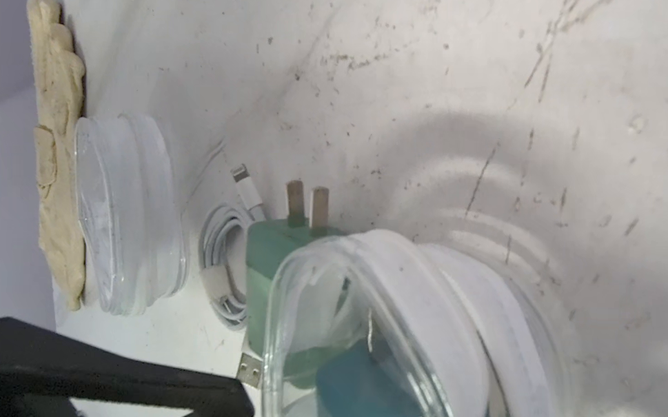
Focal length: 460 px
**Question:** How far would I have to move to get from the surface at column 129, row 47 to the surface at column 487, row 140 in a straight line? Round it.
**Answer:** 12 in

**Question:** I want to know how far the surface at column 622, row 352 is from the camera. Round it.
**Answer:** 4 in

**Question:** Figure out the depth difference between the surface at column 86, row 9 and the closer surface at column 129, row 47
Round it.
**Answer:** 3 in

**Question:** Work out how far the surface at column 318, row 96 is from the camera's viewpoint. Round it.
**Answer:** 7 in

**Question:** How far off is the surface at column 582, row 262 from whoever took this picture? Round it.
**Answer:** 4 in

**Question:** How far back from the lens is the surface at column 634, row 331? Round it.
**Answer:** 4 in

